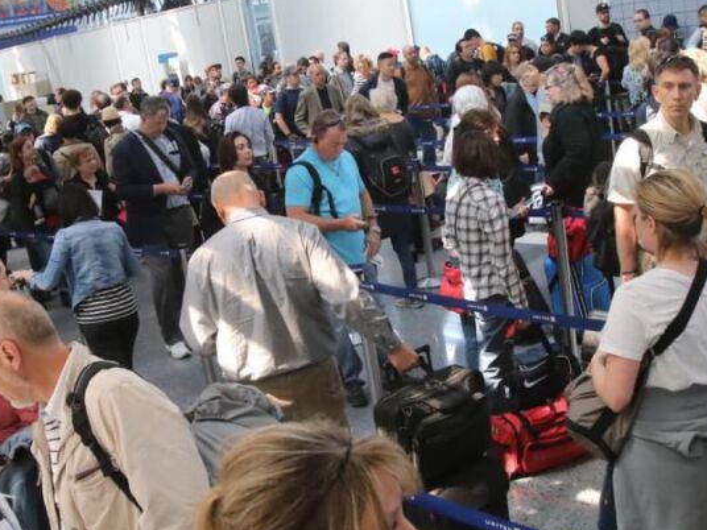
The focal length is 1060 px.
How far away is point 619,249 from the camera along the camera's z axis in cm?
490

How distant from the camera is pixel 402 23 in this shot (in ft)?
71.0

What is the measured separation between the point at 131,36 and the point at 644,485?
2813 centimetres

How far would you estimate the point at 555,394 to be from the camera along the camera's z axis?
5192 mm

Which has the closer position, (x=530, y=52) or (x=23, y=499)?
(x=23, y=499)

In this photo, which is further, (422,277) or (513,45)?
(513,45)

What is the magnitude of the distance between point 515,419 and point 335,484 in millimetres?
3557

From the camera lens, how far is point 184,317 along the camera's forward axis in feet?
13.9

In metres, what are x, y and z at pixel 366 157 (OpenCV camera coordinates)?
(0.09, -0.76, 7.48)

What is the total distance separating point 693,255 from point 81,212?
375cm

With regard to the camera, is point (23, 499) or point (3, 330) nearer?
point (3, 330)

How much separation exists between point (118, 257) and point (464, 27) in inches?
613

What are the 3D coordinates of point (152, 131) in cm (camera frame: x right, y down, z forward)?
(-142, -95, 754)

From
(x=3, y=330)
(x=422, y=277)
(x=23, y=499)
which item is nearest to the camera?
(x=3, y=330)

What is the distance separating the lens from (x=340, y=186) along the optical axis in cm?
586

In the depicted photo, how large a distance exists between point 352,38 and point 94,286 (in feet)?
59.3

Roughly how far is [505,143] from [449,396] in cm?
362

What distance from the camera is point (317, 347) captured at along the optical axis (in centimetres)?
416

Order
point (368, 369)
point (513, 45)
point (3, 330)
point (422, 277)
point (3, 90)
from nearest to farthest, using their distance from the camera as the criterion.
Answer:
1. point (3, 330)
2. point (368, 369)
3. point (422, 277)
4. point (513, 45)
5. point (3, 90)

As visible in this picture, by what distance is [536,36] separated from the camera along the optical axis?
770 inches

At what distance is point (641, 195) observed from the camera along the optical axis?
10.1 feet

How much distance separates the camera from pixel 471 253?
17.6 feet

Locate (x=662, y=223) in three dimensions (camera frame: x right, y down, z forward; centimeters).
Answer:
(87, -12, 298)
